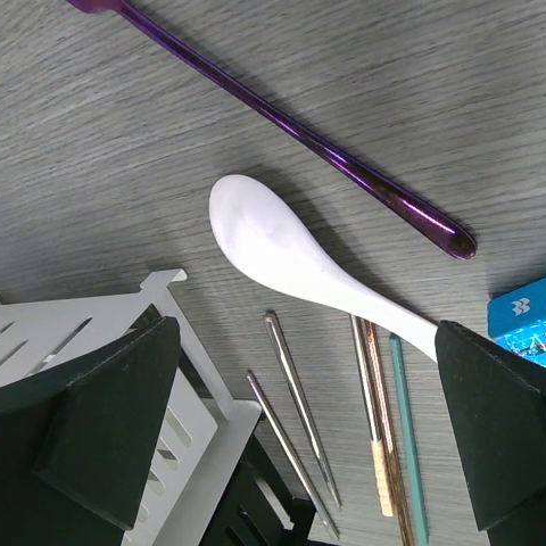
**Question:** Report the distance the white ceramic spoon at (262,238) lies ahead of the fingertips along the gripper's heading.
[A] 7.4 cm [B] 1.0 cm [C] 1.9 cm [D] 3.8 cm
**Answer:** [D] 3.8 cm

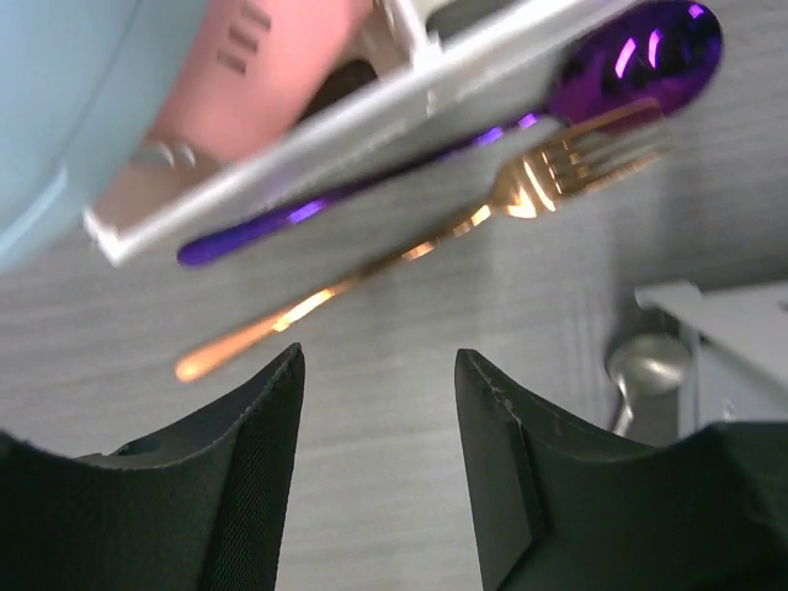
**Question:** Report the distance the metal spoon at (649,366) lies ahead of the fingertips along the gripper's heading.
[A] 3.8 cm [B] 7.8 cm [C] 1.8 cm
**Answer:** [C] 1.8 cm

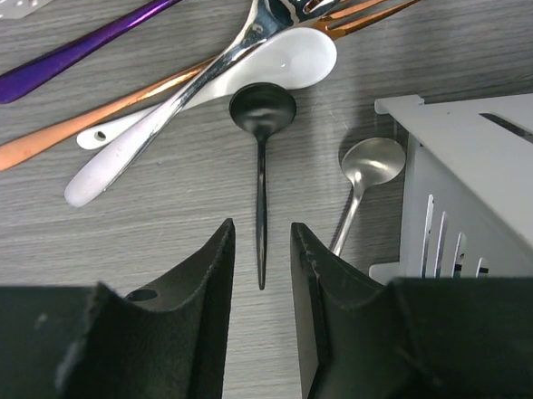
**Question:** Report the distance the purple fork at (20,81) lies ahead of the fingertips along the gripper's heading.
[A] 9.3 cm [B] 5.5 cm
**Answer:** [B] 5.5 cm

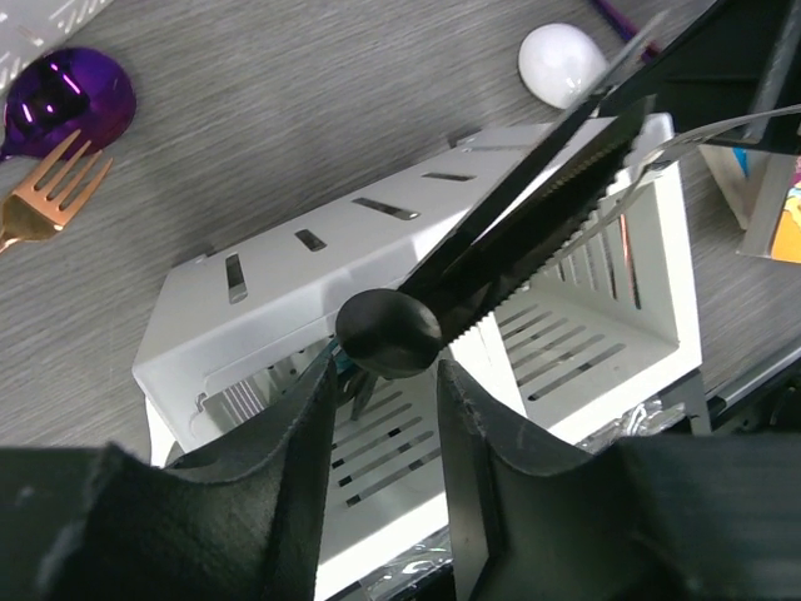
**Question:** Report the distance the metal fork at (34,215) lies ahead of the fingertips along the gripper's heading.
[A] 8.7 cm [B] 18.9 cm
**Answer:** [A] 8.7 cm

